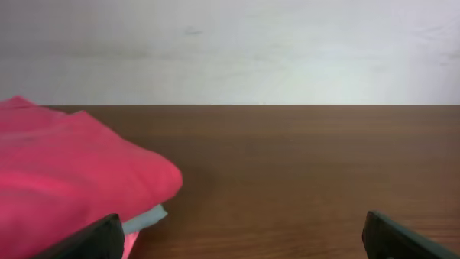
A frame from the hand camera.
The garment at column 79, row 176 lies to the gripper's left.
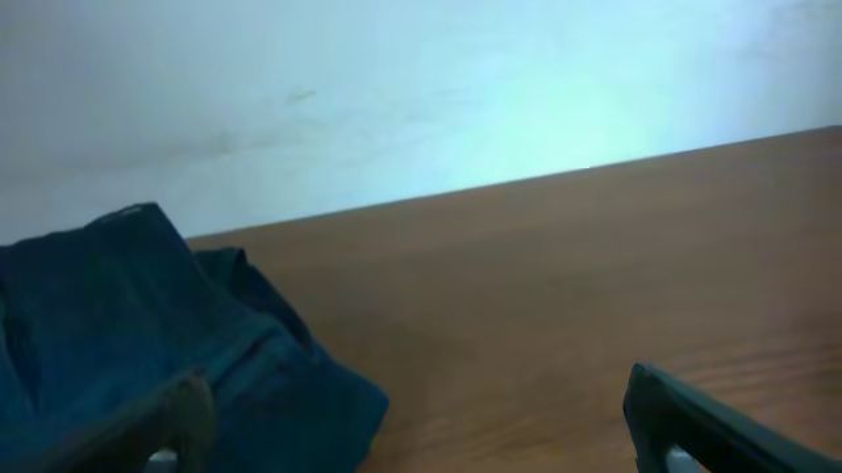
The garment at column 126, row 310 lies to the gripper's left.
